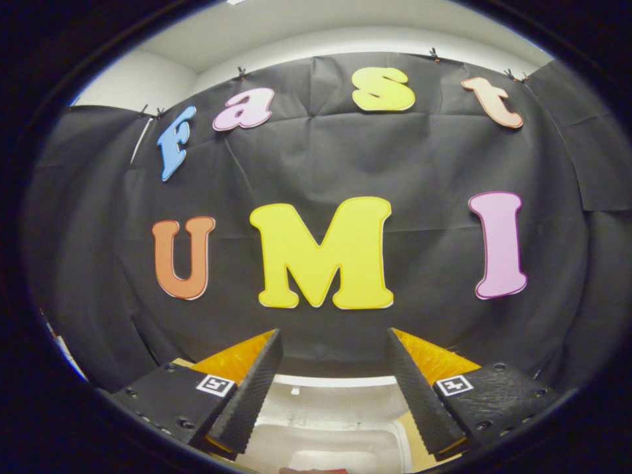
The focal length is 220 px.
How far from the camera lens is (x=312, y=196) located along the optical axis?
0.511 meters

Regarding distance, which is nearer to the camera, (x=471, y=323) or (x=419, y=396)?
(x=419, y=396)

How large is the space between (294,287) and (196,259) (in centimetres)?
33.8

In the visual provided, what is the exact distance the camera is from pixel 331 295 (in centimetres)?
49.4

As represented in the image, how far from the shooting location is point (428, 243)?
1.448 ft

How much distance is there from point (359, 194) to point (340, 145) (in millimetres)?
166

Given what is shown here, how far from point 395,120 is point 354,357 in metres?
0.748

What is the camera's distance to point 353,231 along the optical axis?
0.483 m

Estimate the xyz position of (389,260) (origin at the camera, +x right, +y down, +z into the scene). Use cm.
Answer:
(17.0, 6.1, 46.4)

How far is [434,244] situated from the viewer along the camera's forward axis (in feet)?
1.434

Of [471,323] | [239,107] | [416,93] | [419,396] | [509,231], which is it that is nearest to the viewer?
[419,396]

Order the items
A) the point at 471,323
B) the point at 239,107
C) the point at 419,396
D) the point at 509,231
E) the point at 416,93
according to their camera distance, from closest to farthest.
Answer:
1. the point at 419,396
2. the point at 509,231
3. the point at 471,323
4. the point at 416,93
5. the point at 239,107

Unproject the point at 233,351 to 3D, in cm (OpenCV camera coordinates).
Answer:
(-5.4, 8.0, 10.6)

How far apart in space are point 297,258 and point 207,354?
553 mm

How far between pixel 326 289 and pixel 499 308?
481mm

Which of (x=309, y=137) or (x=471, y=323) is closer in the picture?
(x=471, y=323)

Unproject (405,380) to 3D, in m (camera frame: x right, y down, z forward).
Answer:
(0.048, 0.092, 0.083)

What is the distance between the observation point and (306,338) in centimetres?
50.3

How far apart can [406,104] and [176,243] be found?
87.9 centimetres

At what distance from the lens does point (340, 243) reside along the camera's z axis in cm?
49.0

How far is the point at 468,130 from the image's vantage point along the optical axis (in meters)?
0.401

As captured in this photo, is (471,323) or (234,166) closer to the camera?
(471,323)

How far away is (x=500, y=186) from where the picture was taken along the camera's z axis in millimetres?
369
